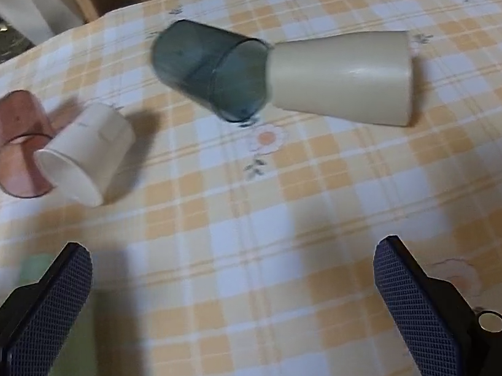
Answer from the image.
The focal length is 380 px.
Question: Which side of the frame should the arm head for if it wants to touch the brown translucent cup at (22, 128): right or left?
Answer: Left

Question: If air were blown at the white cup at (80, 161) from the photo's middle outward, which way would the white cup at (80, 161) be pushed, left or right?
Answer: Left

Question: To widen the gap between the white cup at (80, 161) and the beige cup at (353, 75) by moving only the beige cup at (353, 75), should it be shoved left or right in the image?
Answer: Right

Question: Does a tool sliding straight from the brown translucent cup at (22, 128) to the beige cup at (353, 75) move toward the image's left edge?
Answer: No

